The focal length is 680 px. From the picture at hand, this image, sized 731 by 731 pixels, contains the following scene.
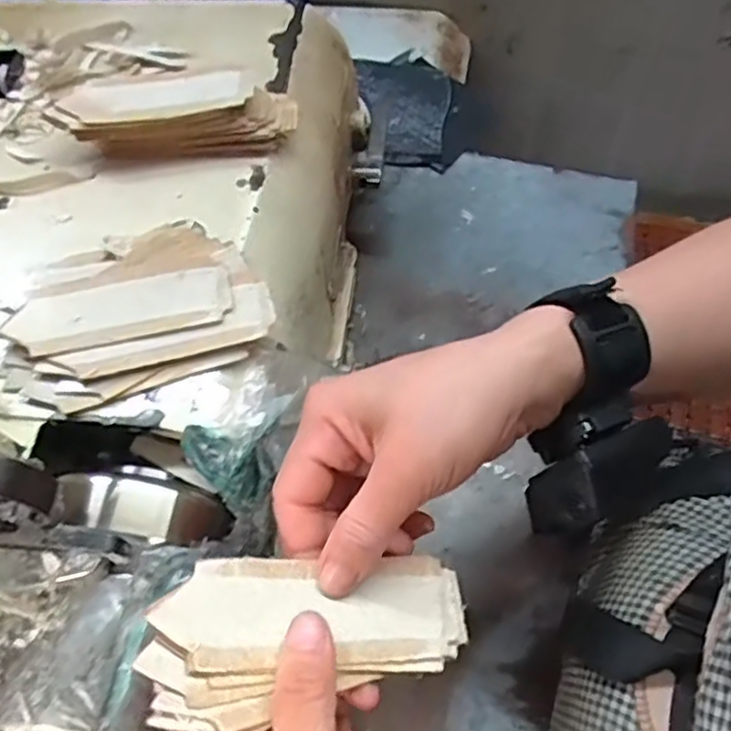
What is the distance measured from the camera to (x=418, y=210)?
540mm

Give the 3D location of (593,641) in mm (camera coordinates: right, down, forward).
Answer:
(98, 119, 291)

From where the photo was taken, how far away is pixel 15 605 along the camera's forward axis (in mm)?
271

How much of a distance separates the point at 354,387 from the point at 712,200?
679mm

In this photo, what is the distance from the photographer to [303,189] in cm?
41.9

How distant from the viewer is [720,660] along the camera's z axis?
0.629ft

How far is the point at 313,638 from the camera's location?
0.766 feet

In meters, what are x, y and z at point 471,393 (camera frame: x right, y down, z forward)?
(0.038, 0.010, 0.245)

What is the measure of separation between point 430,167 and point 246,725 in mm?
450

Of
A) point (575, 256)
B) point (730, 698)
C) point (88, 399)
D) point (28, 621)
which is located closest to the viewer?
point (730, 698)

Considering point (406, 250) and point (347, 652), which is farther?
point (406, 250)

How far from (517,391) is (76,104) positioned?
0.301 m

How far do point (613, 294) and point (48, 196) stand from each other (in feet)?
1.031

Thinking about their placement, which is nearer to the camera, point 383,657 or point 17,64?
point 383,657

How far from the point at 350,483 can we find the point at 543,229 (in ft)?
1.061

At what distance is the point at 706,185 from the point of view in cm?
75.0

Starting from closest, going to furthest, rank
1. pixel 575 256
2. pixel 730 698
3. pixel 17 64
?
pixel 730 698
pixel 17 64
pixel 575 256

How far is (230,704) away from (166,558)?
8.3 cm

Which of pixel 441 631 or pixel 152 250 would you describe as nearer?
pixel 441 631

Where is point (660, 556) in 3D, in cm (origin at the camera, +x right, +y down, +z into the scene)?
(12.7, 8.3, 29.3)

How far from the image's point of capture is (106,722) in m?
0.262

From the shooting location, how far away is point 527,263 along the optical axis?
1.705ft

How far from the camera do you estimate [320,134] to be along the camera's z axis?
1.461 feet
